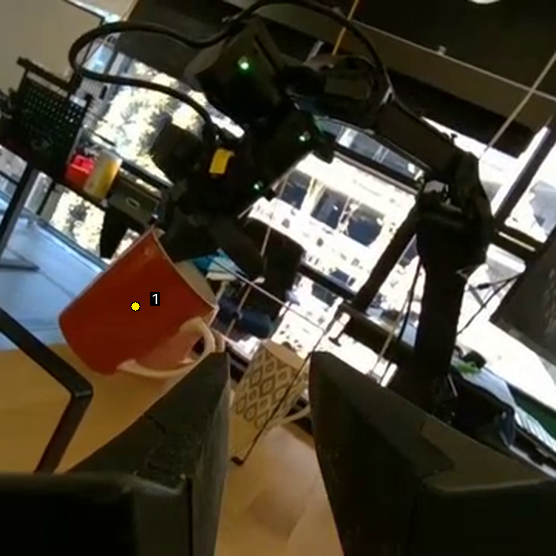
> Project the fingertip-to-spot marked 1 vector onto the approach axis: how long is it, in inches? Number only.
12.0
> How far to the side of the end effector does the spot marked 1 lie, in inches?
left: 3.4
